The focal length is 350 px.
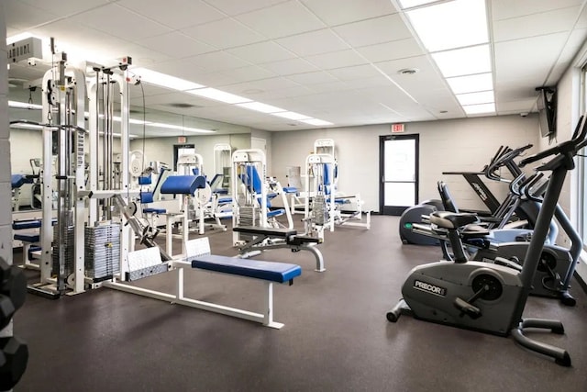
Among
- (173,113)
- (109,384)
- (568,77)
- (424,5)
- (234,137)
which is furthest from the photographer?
(234,137)

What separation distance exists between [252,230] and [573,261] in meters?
3.18

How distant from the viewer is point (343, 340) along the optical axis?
7.93 feet

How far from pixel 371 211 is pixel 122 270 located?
24.7ft

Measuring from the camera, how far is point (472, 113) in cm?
799

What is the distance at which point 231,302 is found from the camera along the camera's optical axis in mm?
3137

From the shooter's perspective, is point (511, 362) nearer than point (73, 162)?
Yes

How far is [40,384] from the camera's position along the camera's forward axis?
1.89m

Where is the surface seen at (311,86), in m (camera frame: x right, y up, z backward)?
(0.28, 1.71, -5.54)

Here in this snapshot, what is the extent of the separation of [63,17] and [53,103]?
800 millimetres

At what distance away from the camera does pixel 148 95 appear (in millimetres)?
6176

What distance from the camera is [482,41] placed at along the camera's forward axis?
3.71 meters

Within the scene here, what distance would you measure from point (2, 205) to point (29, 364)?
131cm

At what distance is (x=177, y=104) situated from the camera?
6.87 meters

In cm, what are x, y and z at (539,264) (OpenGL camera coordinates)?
(226, -63, -325)

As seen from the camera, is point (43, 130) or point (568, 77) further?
point (568, 77)

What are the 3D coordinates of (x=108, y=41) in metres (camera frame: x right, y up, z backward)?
(-1.95, 1.62, -3.72)

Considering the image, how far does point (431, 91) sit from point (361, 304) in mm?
4162

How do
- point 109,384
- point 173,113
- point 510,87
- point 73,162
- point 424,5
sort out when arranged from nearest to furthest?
point 109,384 < point 424,5 < point 73,162 < point 510,87 < point 173,113

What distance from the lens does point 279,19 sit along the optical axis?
10.4 ft

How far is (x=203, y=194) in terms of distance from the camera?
674cm

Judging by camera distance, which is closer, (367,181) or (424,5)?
(424,5)

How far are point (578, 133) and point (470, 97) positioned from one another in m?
4.62
